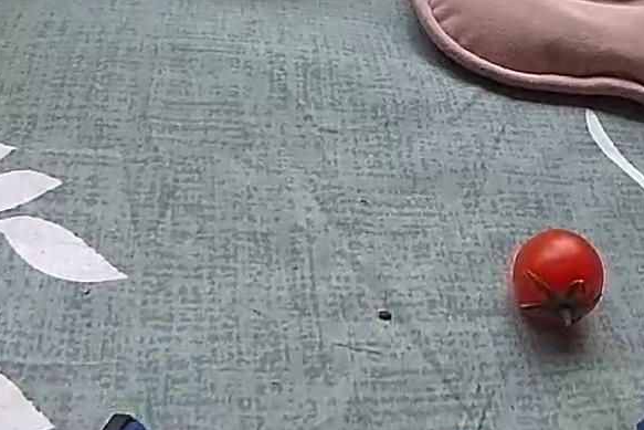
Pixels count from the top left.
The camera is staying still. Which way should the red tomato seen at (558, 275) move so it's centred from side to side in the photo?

left

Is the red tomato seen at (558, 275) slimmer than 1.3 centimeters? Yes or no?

no

